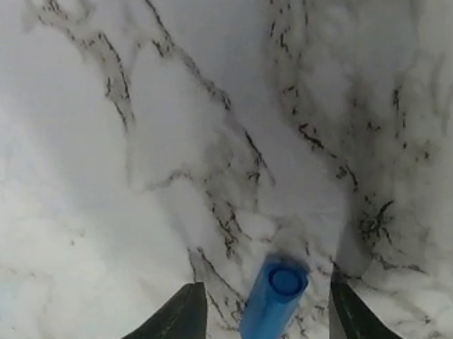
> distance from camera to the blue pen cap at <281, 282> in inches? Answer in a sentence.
The blue pen cap at <281, 282> sits about 5.6 inches away.
